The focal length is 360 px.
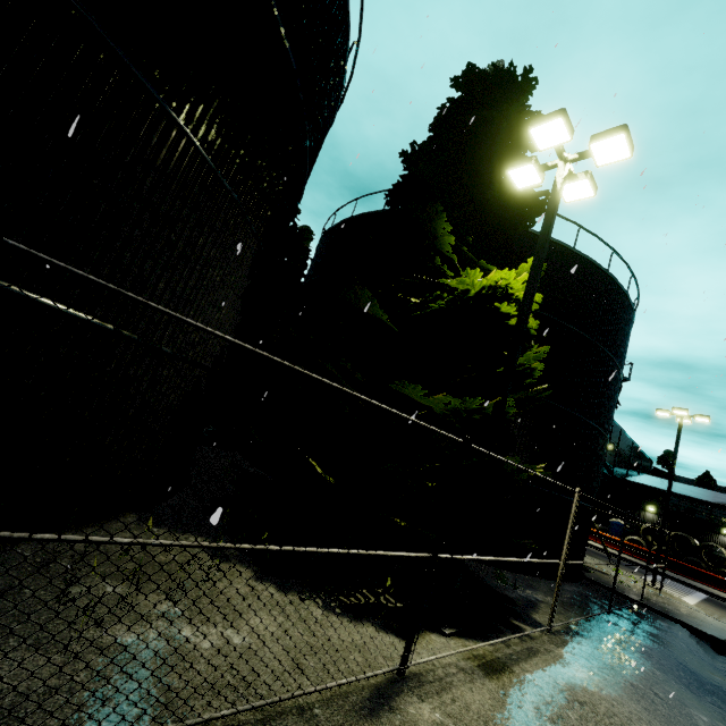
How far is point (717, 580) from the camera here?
2980 cm

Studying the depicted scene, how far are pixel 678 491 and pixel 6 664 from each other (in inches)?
2179

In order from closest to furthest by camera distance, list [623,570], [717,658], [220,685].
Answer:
1. [220,685]
2. [717,658]
3. [623,570]

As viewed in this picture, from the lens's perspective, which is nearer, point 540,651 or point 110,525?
point 110,525

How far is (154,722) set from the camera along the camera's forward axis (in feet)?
8.97

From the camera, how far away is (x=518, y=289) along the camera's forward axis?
8.77 metres

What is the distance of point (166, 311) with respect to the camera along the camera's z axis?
8.43 feet

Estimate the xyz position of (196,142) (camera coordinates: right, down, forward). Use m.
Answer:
(-2.54, -3.38, 5.55)

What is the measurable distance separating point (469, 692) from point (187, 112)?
9020mm

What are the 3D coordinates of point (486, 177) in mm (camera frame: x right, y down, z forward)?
(3560, -5365, 10500)

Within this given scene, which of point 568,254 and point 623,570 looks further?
point 623,570

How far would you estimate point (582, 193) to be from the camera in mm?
8773

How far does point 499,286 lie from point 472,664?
687 centimetres

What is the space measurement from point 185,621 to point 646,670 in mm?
9562

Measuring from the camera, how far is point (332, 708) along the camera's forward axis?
3730mm

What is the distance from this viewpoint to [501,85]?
450 inches

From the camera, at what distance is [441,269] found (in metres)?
9.52

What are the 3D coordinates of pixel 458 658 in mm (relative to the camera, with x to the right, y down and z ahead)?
(1467, 4522, 5555)

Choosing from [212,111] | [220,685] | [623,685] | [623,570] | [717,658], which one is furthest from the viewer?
[623,570]

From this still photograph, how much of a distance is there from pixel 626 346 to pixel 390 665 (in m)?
18.0

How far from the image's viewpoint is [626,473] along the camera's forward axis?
2172 inches

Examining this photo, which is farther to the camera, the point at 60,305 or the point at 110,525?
the point at 110,525

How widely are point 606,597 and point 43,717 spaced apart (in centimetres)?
1679
